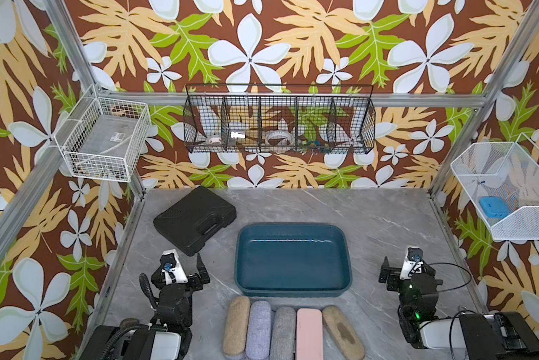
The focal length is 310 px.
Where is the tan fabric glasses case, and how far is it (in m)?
(237, 317), 0.838 m
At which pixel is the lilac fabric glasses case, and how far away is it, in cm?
(258, 340), 79.8 cm
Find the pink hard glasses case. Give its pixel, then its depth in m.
(309, 321), 0.835 m
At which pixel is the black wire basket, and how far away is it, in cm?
(225, 118), 97.8 cm
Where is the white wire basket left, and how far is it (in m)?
(102, 138), 0.866 m
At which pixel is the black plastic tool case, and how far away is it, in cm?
(187, 224), 105.8 cm
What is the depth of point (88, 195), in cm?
93.3
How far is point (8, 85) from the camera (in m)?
0.637
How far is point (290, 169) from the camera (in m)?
1.190
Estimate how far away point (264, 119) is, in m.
0.991
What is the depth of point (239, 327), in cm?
82.0
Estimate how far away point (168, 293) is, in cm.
68.6
